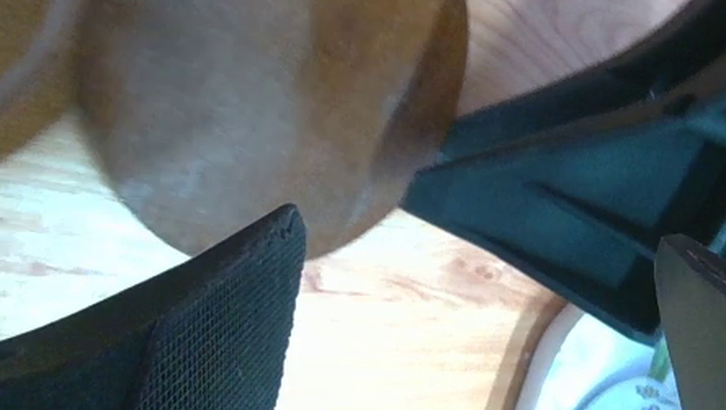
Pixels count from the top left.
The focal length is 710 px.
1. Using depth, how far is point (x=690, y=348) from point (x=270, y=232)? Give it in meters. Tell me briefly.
roughly 0.079 meters
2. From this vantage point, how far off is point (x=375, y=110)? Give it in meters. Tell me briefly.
Depth: 0.207 meters.
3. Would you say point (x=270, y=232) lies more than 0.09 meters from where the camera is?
Yes.
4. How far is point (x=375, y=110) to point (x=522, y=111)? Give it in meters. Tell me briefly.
Looks like 0.048 meters.
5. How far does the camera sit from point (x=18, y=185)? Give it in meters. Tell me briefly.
Maybe 0.178 meters.
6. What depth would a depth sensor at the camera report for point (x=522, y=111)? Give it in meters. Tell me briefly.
About 0.219 meters.
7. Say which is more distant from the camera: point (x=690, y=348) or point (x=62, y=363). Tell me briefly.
Point (x=690, y=348), it's more distant.
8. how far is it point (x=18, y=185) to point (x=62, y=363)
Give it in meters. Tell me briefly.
About 0.112 meters apart.
